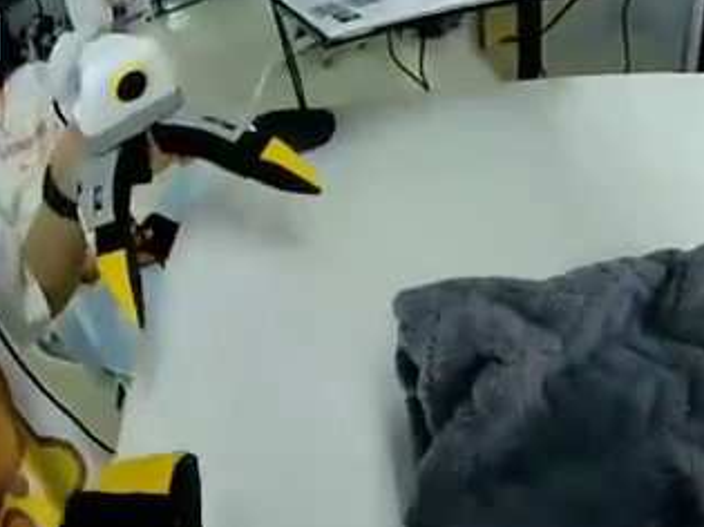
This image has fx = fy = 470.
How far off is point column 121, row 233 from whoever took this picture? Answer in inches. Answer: 10.6 in from the camera.
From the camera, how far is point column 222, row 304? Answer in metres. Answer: Its depth is about 0.327 m.
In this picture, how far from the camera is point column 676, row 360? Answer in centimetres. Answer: About 15.1 cm.
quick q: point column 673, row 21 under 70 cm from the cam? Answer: No.
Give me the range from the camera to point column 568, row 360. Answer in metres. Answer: The depth is 0.149 m.
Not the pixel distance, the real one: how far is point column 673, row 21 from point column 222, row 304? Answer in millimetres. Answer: Best guess: 2013 mm.
